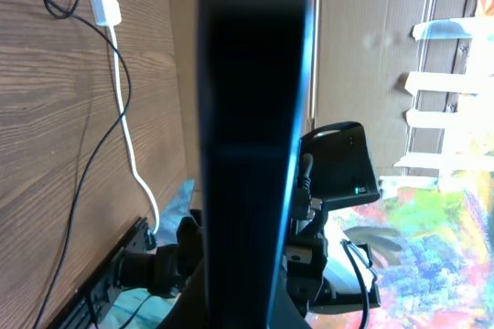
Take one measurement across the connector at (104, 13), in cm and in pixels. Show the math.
Real size ≈ 5.1 cm
Endpoints: (93, 13), (120, 13)
Size in the image = 120 - 93 = 27 px
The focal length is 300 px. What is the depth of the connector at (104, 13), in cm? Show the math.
Depth = focal length · real size / size in the image = 300 · 5.1 / 27 = 56.7 cm
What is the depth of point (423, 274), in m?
1.069
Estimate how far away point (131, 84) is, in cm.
65.8
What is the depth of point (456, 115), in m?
0.888
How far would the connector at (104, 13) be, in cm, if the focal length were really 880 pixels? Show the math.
Depth = focal length · real size / size in the image = 880 · 5.1 / 27 = 166.2 cm
